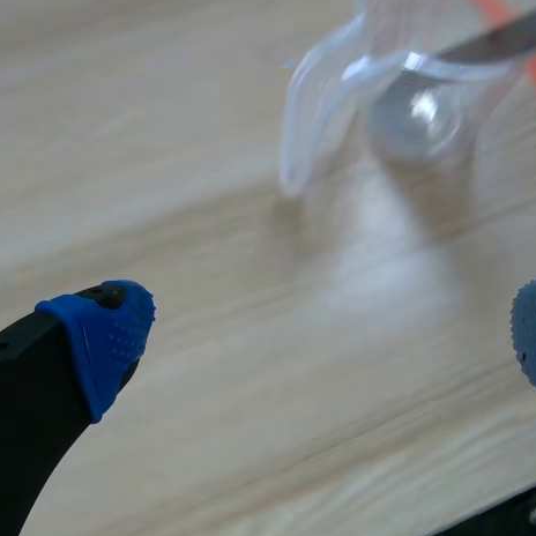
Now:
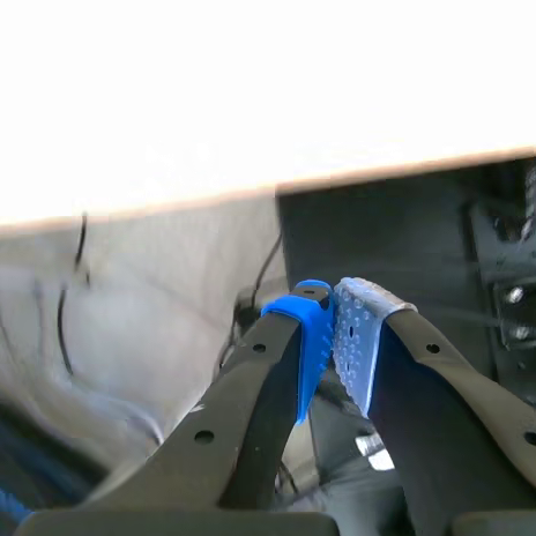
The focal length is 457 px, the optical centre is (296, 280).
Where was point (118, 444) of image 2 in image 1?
out of view
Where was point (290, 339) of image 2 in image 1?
on the gripper
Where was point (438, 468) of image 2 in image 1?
on the gripper
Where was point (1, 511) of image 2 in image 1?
out of view
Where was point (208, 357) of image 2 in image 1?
out of view
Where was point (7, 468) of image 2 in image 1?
out of view
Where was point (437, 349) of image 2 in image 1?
on the gripper
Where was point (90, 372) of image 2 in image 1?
out of view
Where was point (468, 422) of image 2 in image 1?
on the gripper
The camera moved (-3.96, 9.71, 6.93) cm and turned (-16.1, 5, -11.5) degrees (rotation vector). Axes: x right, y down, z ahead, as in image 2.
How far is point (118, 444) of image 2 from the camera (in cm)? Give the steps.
Match in image 1: out of view, so can't triangulate
Depth ≈ 81.7 cm
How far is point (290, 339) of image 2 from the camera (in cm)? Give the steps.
Match in image 1: it moves with the camera, so can't triangulate
Depth ≈ 9.4 cm
